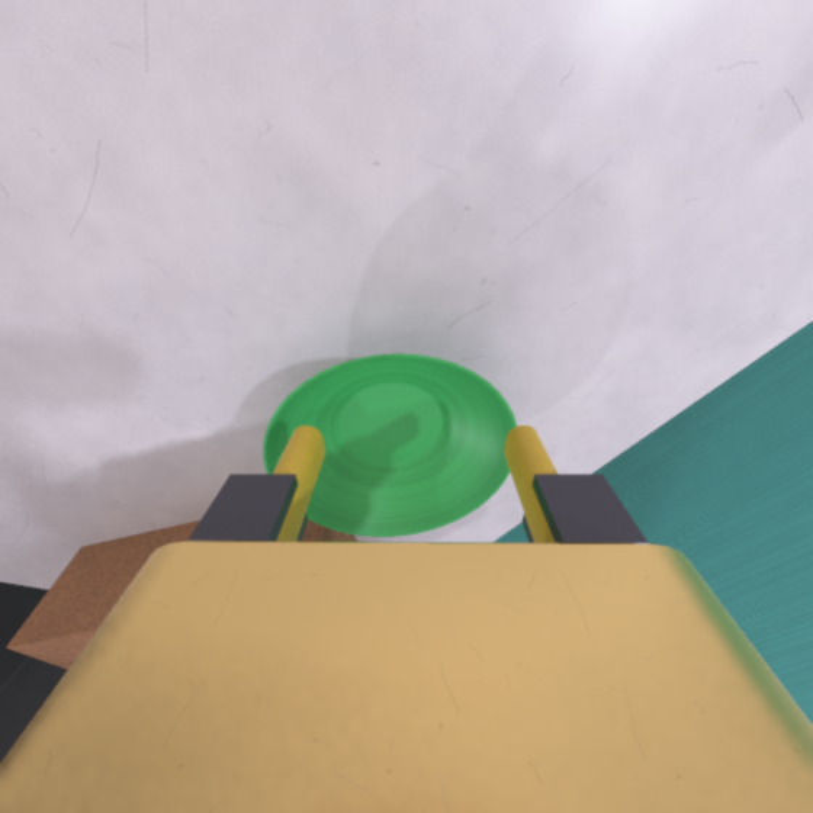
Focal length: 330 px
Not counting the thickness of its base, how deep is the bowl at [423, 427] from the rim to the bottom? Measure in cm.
3.5 cm
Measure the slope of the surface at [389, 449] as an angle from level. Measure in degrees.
0 degrees
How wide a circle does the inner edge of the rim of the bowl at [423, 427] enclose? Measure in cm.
14.0 cm
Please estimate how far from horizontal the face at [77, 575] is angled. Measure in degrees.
90 degrees
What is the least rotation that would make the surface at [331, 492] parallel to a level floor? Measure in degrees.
43 degrees
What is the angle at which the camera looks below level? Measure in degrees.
53 degrees
